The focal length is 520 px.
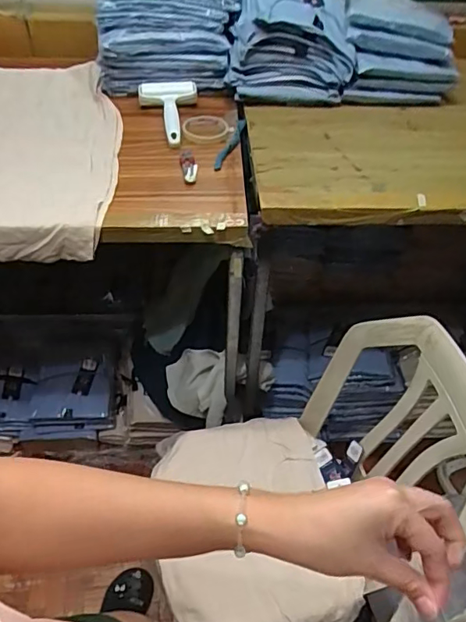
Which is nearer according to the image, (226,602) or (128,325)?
(226,602)

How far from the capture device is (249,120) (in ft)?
3.48

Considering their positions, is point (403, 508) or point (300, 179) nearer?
point (403, 508)

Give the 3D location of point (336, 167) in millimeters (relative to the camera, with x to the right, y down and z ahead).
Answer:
(182, -251, 936)

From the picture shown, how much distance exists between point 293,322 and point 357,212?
25.89 inches

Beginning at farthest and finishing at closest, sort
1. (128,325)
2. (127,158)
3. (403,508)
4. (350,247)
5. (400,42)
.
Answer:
1. (128,325)
2. (350,247)
3. (400,42)
4. (127,158)
5. (403,508)

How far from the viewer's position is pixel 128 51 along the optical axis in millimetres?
1080

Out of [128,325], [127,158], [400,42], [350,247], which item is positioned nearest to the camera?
[127,158]

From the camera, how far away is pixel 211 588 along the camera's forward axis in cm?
84.8

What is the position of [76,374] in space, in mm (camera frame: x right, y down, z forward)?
(-455, 185, 1481)

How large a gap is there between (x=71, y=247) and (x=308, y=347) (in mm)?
848

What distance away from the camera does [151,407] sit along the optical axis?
4.477 feet

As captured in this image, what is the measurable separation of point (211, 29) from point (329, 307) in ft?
2.48

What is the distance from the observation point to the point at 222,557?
0.87 m

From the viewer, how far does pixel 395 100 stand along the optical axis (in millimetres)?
1113

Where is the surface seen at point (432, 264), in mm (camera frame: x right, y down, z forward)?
(561, -126, 1466)

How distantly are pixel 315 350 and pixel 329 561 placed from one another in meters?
1.16

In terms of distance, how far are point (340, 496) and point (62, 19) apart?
53.17 inches

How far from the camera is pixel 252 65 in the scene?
106.1cm

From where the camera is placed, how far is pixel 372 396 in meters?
1.40

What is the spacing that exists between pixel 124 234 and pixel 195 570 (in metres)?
0.58

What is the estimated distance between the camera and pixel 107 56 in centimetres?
106.6

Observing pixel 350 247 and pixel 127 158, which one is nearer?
pixel 127 158
